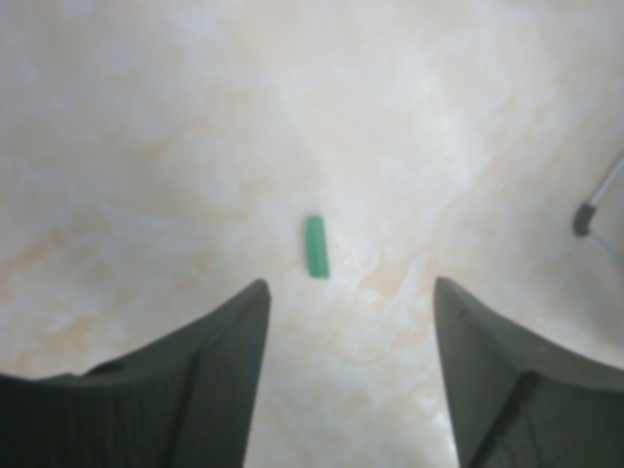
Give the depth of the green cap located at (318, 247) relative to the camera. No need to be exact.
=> 0.28 m
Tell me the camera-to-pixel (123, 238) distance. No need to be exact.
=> 0.27 m
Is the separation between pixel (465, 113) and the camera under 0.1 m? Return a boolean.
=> false
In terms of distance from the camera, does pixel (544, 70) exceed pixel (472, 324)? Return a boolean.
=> true
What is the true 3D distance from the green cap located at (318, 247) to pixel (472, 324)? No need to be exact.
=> 0.18 m
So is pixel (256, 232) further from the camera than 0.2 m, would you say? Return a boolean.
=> true
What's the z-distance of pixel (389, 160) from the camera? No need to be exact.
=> 0.28 m
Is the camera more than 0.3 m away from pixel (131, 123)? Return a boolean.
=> false
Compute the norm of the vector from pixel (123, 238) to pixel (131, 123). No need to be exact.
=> 0.07 m
